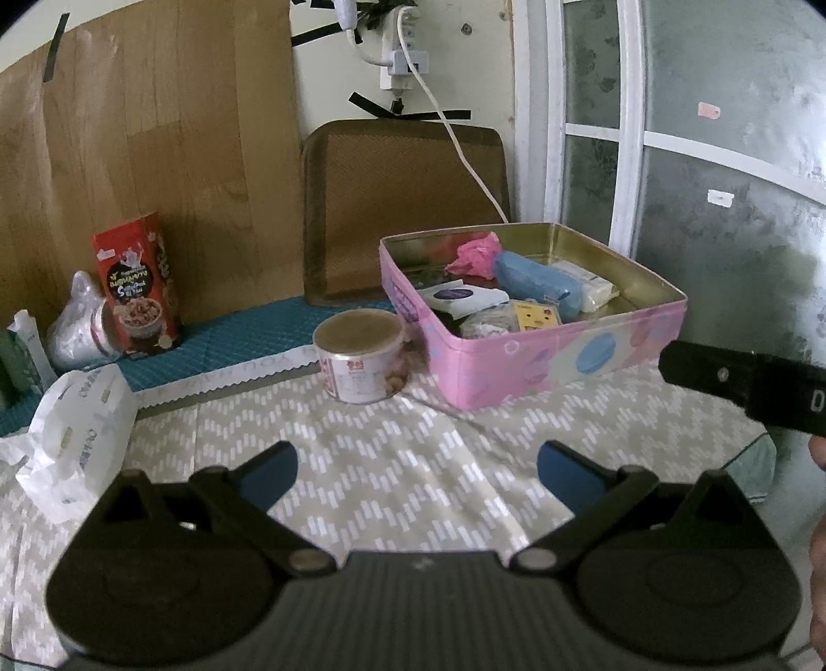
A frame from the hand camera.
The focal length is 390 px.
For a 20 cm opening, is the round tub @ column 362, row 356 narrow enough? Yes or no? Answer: yes
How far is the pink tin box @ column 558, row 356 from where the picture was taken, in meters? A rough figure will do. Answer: 0.32
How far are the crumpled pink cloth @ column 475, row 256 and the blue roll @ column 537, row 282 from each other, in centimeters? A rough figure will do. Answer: 12
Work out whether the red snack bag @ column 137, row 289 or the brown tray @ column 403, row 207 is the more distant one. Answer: brown tray
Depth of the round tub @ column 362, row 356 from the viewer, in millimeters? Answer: 315
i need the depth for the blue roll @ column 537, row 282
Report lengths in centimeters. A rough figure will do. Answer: 45
